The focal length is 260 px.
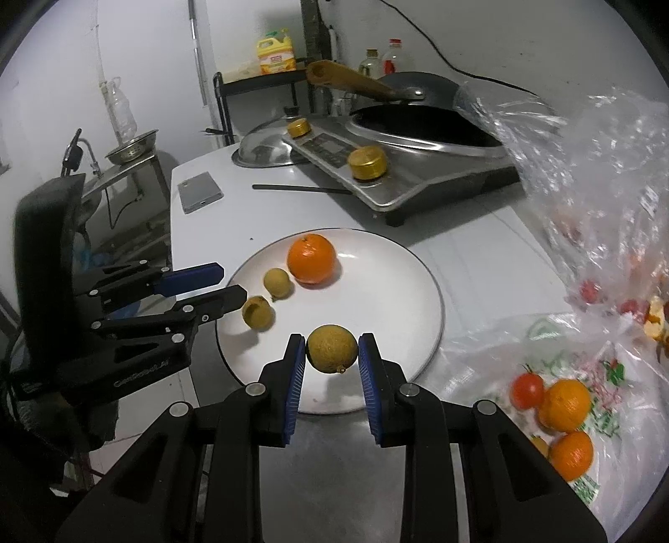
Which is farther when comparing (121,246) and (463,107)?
(121,246)

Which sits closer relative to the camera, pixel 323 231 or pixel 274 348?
pixel 274 348

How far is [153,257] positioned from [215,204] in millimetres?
1382

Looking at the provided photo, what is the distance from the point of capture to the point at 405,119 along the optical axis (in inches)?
13.18

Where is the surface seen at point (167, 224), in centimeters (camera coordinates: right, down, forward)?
(-103.4, -31.5, 138.3)

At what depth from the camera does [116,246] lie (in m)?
1.271

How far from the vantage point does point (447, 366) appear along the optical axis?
168 millimetres

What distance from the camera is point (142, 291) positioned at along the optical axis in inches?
6.09

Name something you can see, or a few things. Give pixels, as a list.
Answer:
- clear plastic bag (585,376)

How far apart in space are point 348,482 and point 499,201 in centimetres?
41.7

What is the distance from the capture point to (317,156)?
32.6 centimetres

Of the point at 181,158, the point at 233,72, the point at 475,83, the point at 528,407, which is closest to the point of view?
the point at 528,407

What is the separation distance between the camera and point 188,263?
0.943ft

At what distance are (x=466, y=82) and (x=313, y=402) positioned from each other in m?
0.459

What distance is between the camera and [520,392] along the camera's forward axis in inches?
5.19

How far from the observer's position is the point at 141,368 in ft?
0.303

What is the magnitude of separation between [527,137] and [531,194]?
0.096m

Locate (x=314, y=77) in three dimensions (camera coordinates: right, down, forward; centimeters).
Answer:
(-1.6, -19.4, 20.0)
